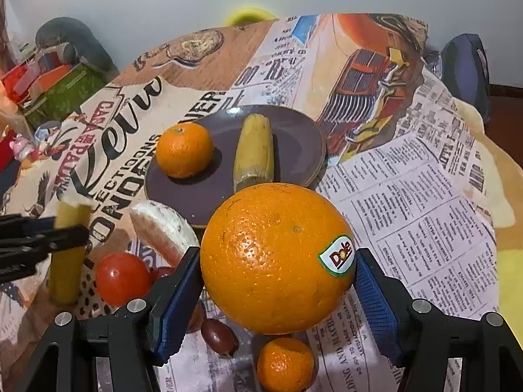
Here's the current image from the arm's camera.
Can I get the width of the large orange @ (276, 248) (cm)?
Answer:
6.1
